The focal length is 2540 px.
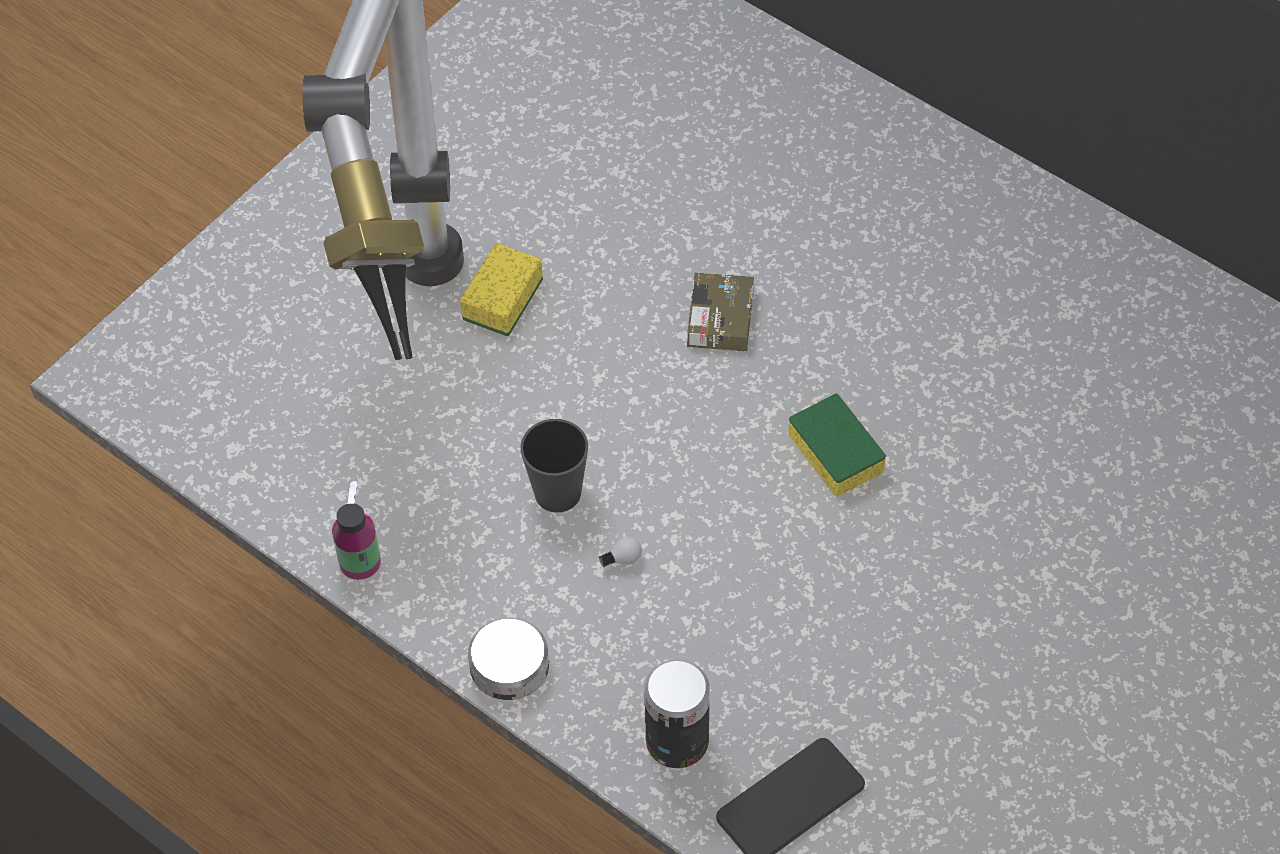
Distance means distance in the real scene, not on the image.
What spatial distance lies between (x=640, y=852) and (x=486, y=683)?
78.4 centimetres

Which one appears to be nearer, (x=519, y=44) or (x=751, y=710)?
(x=751, y=710)

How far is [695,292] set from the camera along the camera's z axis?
9.703 ft

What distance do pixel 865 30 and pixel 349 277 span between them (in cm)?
70.5

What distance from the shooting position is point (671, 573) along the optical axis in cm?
277.8

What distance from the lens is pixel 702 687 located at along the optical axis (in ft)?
8.40

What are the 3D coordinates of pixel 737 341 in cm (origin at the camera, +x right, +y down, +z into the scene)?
(11.2, -9.8, 292.8)

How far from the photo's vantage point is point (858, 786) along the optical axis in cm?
262.3

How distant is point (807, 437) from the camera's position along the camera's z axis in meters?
2.83

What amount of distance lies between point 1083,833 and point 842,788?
0.25 m

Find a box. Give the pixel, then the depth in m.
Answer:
[720, 312], 2.941 m

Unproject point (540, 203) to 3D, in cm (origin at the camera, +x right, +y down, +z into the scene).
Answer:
(-12.0, -27.0, 307.1)

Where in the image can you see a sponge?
[836,444]

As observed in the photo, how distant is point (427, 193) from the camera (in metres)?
2.87

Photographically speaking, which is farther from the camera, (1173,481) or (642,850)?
(642,850)

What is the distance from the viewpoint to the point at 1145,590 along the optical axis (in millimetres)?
2757

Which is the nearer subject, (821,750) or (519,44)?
(821,750)

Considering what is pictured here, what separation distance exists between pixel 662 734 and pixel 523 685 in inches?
6.80

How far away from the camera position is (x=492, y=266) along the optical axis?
2.97 metres
